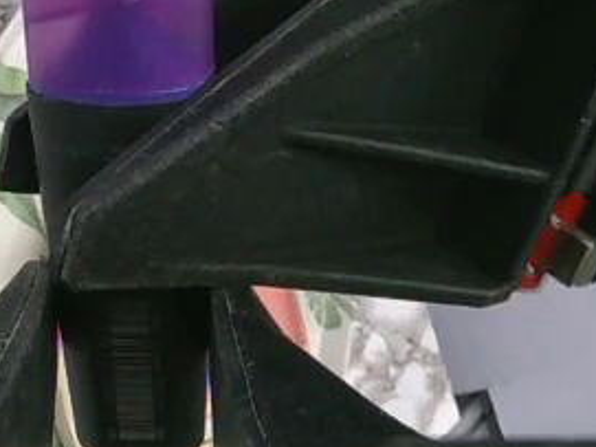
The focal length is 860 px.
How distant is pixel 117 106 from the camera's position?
4.49 inches

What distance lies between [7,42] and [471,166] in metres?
0.297

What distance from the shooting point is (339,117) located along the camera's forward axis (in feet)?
0.425

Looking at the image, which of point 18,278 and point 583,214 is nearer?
point 18,278

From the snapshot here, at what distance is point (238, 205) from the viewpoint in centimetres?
12.7

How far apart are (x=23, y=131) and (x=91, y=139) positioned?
1.5 centimetres

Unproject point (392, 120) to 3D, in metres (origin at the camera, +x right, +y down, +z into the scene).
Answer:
(0.014, -0.016, 0.136)

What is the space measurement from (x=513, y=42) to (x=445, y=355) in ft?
2.293

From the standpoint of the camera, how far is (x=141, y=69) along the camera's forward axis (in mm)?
112

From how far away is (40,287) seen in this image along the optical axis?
12.9 centimetres

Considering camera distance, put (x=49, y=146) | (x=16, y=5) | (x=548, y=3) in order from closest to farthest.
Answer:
(x=49, y=146) → (x=548, y=3) → (x=16, y=5)

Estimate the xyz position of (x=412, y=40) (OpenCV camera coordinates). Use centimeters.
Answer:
(1.6, -2.7, 12.9)

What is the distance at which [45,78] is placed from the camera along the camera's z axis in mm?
114

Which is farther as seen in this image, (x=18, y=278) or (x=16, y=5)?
(x=16, y=5)

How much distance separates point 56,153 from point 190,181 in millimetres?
19

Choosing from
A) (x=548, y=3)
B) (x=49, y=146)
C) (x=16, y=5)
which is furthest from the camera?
(x=16, y=5)

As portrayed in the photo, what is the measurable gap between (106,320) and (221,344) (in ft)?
0.103

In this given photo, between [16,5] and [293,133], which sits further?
[16,5]

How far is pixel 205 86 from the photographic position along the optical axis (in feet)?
0.396

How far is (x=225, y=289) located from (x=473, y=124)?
0.164 ft

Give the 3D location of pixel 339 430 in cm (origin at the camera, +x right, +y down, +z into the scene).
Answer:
(0.4, 1.9, 8.2)

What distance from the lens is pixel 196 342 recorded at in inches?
5.65

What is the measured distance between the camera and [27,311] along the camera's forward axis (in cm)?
11.6
